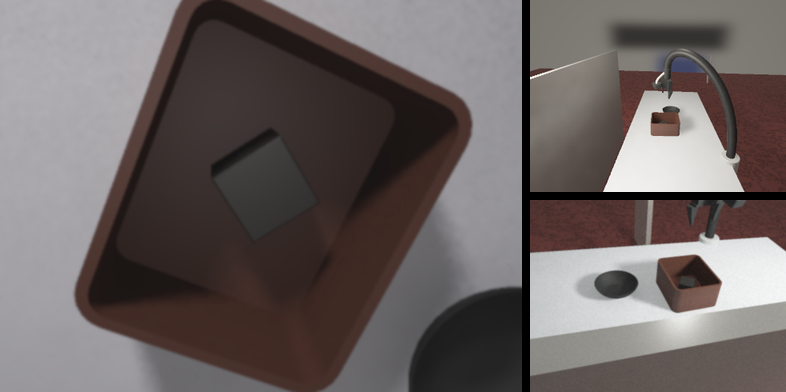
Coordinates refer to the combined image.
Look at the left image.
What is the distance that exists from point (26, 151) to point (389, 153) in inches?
9.19

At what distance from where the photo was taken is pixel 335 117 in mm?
311

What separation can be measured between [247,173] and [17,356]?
22.5 cm

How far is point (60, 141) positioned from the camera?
29.7 centimetres

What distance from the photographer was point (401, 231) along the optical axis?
251 mm

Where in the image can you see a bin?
(310, 263)

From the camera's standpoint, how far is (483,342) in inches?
14.41

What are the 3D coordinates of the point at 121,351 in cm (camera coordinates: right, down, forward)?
(-10.4, 11.7, 33.8)

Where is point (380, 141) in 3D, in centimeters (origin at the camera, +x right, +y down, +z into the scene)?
(7.9, -3.6, 31.8)

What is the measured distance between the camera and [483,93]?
0.322m

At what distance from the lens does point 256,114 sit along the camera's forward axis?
0.305 meters

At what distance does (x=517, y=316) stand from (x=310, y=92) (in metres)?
0.235

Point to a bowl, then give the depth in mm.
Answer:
(499,369), 374 mm

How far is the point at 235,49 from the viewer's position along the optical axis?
0.963ft

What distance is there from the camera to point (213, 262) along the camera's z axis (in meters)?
0.326
